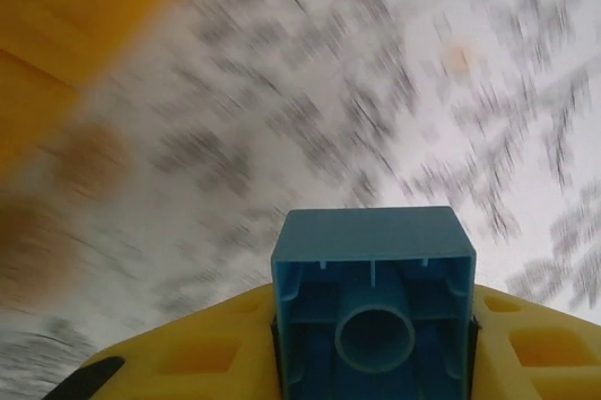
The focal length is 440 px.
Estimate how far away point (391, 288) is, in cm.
7.6
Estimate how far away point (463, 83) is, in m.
0.164
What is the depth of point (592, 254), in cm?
16.8
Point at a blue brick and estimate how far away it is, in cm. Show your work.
Location: (375, 283)
Edges: (277, 311), (471, 311)
Size in the image = 471 - 277 = 194 px
True size ≈ 3.2 cm
Distance = focal length × true size / size in the image = 440 × 3.2 / 194 = 7.3 cm
